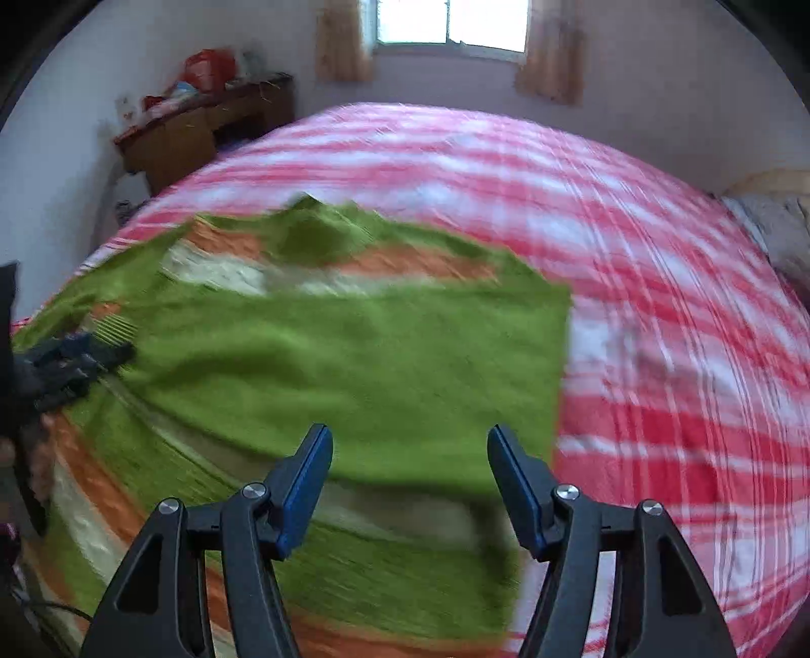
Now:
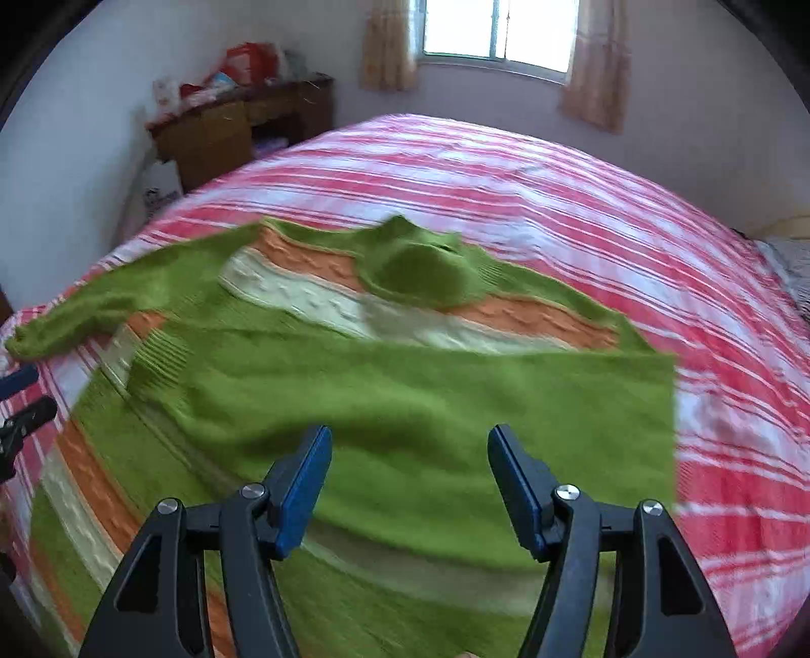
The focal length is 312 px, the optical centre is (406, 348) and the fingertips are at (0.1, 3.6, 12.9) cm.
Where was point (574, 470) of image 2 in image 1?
[424, 393]
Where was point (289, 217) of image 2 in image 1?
[222, 211]
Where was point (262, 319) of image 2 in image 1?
[187, 293]
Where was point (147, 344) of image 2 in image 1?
[107, 326]
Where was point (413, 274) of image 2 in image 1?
[303, 240]
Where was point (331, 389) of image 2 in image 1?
[222, 335]
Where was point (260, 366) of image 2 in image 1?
[178, 326]
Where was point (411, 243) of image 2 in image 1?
[304, 215]
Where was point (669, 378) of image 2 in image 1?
[563, 307]
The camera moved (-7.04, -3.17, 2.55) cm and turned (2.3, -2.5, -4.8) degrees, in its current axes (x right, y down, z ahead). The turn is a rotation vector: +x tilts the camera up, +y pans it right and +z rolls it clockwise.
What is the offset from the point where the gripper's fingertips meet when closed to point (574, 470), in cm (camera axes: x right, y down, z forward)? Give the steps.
Match in image 1: (424, 393)
Lens distortion: too large to triangulate
Estimated depth: about 12.5 cm
Right of the camera: about 8.0 cm
Down from the camera: about 5.8 cm
Offset = (right, down, depth) - fingertips = (8.0, 5.8, 12.5) - (0.1, 3.6, 12.9) = (7.9, 2.2, -0.4) cm
Would closing now pinch that exact spot? no
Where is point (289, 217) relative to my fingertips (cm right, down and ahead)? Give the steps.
Match in image 1: (222, 211)
Lens distortion: too large to triangulate
Estimated depth: about 29.0 cm
Right of the camera: about -12.3 cm
Down from the camera: about -13.8 cm
Offset = (right, down, depth) - fingertips = (-12.3, -13.8, 29.0) - (0.1, 3.6, 12.9) = (-12.4, -17.4, 16.1) cm
Would closing now pinch that exact spot? no
